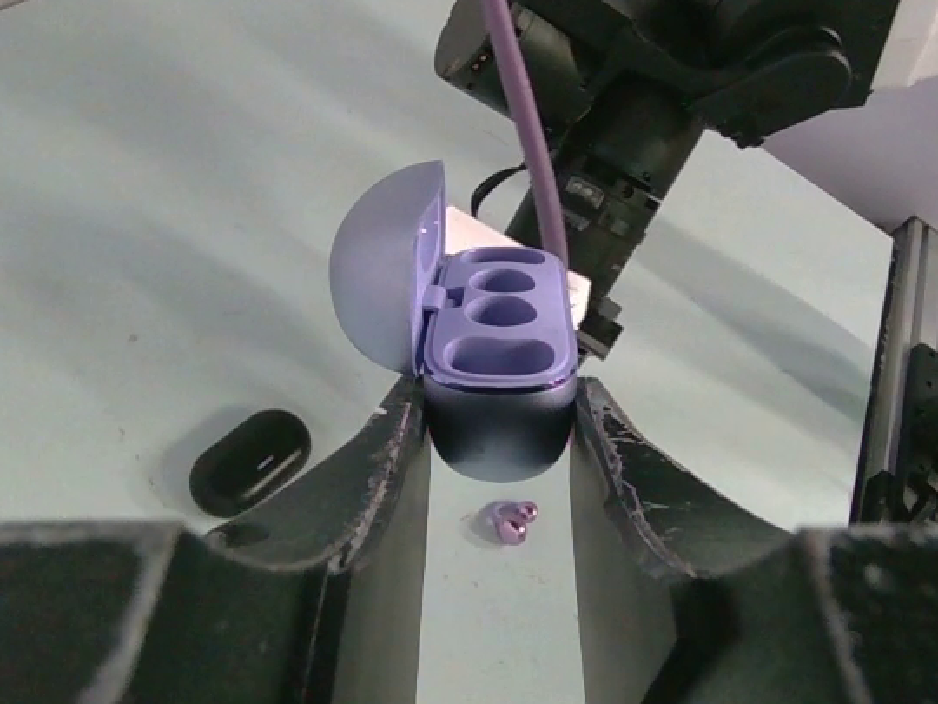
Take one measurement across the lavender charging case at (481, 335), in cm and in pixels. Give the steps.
Physical size ≈ 6.1 cm
Endpoints: (368, 191), (567, 444)
Size in the image = sqrt((567 - 368)^2 + (444 - 191)^2) = 322 px
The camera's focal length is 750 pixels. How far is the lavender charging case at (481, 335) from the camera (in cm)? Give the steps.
Depth = focal length * physical size / size in the image = 750 * 6.1 / 322 = 14.2 cm
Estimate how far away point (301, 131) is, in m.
0.56
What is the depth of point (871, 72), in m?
0.29
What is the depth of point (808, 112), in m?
0.29
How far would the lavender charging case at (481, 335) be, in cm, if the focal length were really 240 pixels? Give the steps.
Depth = focal length * physical size / size in the image = 240 * 6.1 / 322 = 4.5 cm
